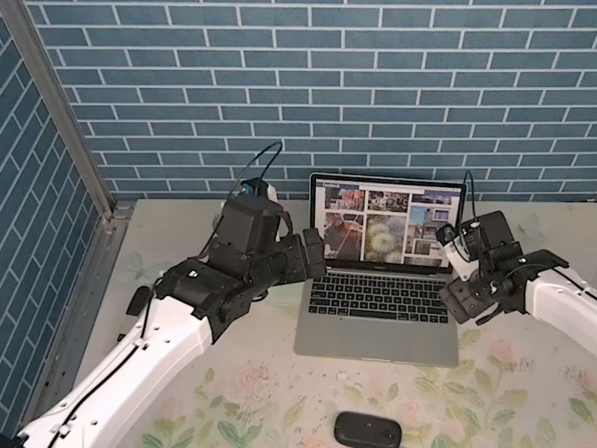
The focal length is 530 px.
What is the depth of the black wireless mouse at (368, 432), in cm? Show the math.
Actual size ~ 11.2 cm
Opposite edges: (334, 427), (401, 437)
Size in pixels = sqrt((401 - 334)**2 + (437 - 427)**2) = 68 px
Distance = focal length * actual size / size in pixels = 530 * 11.2 / 68 = 87.3 cm
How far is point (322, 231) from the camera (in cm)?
106.3
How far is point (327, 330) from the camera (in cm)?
101.7
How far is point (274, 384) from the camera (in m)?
0.94
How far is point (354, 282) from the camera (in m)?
1.08
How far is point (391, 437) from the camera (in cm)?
86.9
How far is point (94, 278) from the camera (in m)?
1.13
